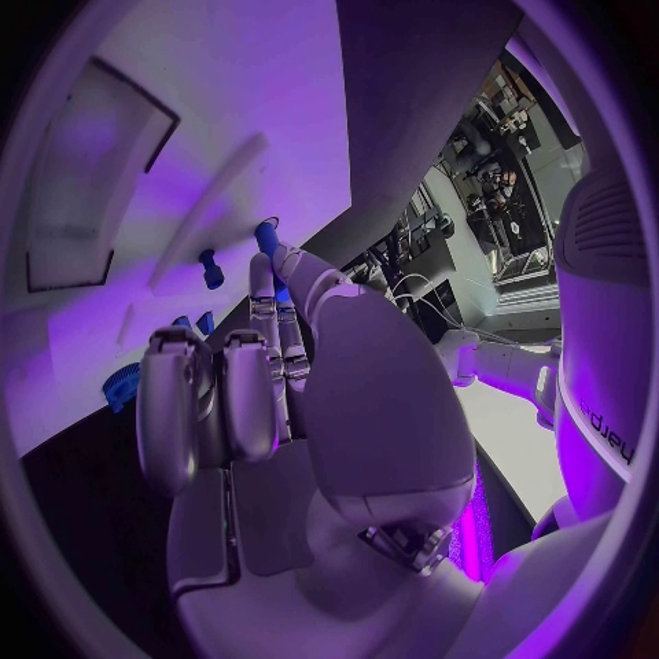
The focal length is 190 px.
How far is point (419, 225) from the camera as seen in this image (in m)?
1.253

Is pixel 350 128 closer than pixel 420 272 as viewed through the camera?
Yes

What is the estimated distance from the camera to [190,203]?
71mm

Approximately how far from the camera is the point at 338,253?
0.407 meters

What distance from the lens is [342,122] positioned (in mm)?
89

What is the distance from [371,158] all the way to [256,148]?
0.413 feet

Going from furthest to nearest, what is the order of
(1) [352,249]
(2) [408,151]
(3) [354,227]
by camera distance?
(1) [352,249] → (3) [354,227] → (2) [408,151]

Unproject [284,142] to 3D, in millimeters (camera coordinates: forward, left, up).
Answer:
(80, 22, 82)

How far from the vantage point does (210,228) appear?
0.305 feet

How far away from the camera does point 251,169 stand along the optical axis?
0.080m

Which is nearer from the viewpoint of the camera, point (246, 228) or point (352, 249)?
point (246, 228)

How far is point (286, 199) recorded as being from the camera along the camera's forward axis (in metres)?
0.125

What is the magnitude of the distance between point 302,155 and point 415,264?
149.0 cm

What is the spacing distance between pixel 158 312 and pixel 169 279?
3.8cm

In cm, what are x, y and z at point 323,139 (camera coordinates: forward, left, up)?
(9.4, 0.1, 9.7)

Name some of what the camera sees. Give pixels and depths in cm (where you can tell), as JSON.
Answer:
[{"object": "short blue peg", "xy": [209, 268], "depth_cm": 10.7}, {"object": "board", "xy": [191, 83]}]

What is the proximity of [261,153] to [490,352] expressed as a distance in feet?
1.701

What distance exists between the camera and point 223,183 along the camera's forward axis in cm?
7.5
